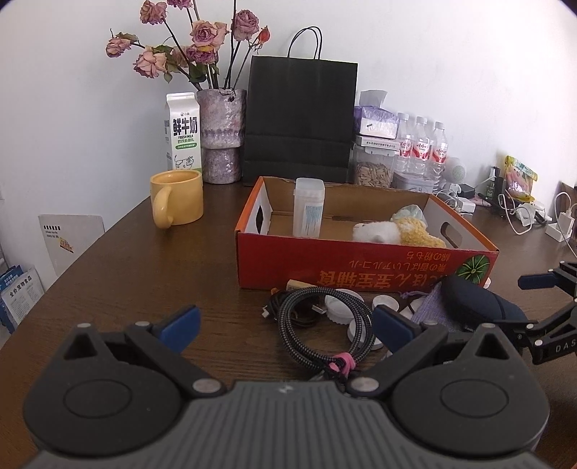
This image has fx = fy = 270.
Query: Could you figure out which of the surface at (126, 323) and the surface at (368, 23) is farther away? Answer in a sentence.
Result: The surface at (368, 23) is further.
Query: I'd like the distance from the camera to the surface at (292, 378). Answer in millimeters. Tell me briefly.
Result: Depth: 201 mm.
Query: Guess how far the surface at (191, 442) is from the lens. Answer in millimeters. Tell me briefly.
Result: 39 mm from the camera.
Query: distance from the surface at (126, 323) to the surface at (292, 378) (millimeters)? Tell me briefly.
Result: Just about 174 mm.
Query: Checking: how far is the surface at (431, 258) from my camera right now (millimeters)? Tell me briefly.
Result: 272 mm from the camera.
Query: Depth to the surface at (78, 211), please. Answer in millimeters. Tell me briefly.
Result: About 811 mm.
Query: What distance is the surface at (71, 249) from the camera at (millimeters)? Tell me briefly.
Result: About 881 mm.
